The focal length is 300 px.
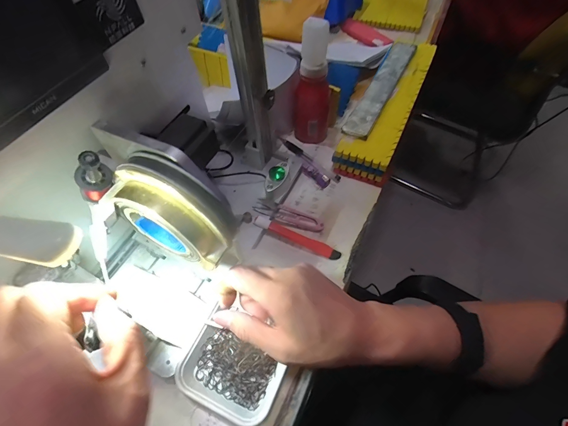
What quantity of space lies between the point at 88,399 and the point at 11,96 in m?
0.22

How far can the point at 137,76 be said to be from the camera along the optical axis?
0.33m

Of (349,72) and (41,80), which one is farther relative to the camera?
(349,72)

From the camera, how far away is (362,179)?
0.47 meters

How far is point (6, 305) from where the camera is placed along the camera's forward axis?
0.17m

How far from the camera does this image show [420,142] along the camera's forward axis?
120.5 centimetres

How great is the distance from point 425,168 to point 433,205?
171 millimetres

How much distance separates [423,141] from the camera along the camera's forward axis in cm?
118.7

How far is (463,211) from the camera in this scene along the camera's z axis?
50.83 inches

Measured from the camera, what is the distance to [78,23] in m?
0.25

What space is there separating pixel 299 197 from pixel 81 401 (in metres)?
0.36

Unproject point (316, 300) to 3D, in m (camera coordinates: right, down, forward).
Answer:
(0.029, 0.078, 0.271)

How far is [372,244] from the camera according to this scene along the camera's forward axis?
1659mm

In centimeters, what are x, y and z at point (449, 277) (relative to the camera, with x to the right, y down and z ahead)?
(85.7, 33.2, 157.8)

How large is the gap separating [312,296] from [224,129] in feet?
1.14

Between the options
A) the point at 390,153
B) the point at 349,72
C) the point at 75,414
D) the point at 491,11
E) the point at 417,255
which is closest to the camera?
the point at 75,414

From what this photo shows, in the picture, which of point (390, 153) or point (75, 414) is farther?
point (390, 153)

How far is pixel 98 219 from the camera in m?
0.25

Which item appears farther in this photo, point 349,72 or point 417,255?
point 417,255

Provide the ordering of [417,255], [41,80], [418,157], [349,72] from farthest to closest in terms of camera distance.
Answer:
[417,255], [418,157], [349,72], [41,80]

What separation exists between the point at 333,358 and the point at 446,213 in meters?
1.29

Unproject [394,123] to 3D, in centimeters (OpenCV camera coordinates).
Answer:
(17.4, -14.1, 47.8)

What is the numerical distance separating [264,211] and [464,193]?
3.651ft
